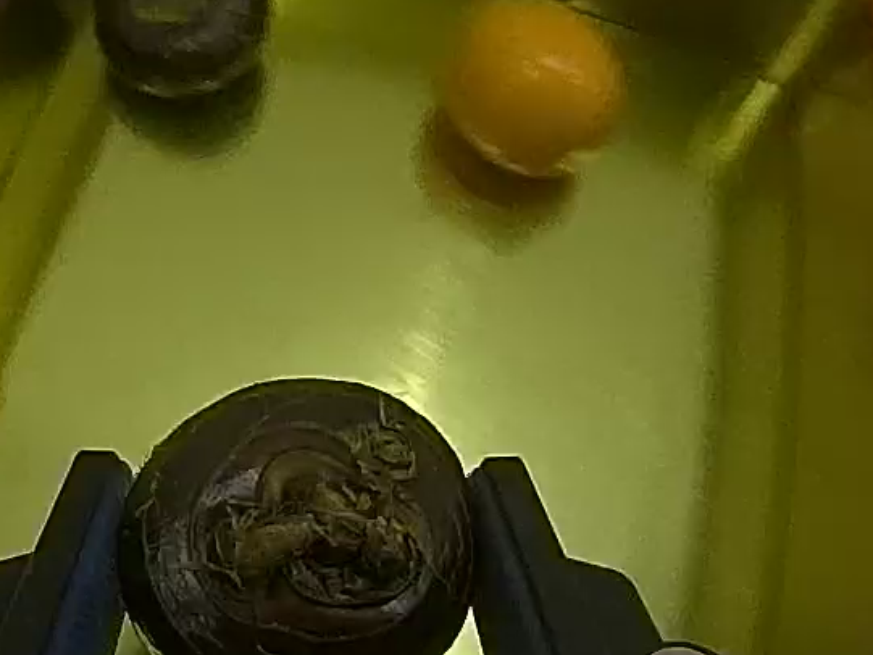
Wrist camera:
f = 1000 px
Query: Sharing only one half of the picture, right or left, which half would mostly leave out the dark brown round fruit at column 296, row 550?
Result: right
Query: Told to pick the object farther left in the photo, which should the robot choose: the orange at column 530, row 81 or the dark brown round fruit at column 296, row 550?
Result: the dark brown round fruit
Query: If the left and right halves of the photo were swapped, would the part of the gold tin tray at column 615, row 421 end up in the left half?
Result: yes
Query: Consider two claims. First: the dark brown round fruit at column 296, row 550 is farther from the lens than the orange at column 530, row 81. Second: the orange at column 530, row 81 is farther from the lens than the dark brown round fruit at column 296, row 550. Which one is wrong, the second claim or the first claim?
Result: the first claim
